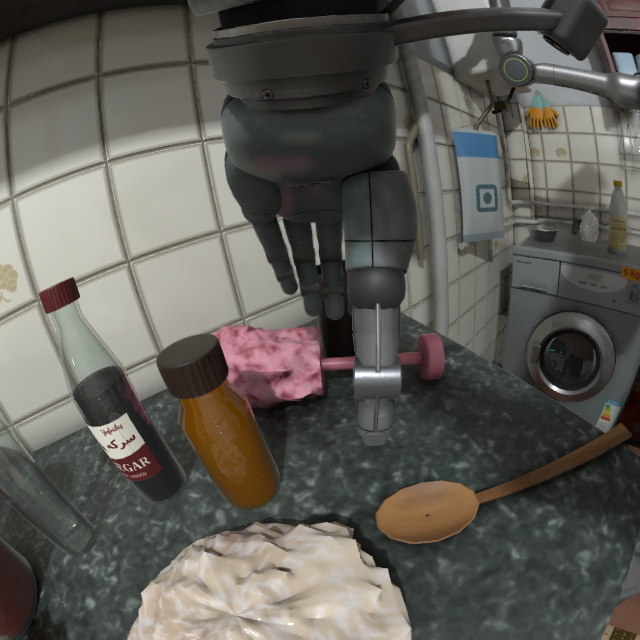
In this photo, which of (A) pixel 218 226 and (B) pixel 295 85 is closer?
(B) pixel 295 85

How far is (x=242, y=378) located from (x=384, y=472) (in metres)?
0.174

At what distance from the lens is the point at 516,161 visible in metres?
1.103

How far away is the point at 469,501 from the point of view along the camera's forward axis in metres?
0.176

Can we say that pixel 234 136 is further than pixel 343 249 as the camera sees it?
No

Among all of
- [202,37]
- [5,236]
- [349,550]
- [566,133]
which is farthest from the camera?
[566,133]

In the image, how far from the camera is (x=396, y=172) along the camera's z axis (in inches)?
4.51

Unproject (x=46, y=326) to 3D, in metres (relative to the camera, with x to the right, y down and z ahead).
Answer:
(-0.387, 0.009, 0.290)

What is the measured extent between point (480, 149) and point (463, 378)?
31.90 inches

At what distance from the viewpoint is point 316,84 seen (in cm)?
6.4

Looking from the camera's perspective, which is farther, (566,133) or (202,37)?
(566,133)

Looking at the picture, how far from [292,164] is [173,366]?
0.434 ft

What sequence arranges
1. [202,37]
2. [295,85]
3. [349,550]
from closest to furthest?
[295,85] < [349,550] < [202,37]

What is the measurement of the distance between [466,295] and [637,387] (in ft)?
2.895

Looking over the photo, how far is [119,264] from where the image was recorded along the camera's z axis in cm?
34.8

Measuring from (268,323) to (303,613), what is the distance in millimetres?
458

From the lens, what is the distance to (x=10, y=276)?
24.0 cm

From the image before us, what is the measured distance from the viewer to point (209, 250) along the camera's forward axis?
429mm

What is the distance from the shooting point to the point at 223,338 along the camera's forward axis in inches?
13.00

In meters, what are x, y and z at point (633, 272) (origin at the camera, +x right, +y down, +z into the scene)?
(1.046, -0.159, 0.572)

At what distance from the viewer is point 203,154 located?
1.250 ft

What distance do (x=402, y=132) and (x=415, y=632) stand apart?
86.9 centimetres

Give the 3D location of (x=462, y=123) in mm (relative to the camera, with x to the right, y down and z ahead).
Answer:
(511, -704, 806)
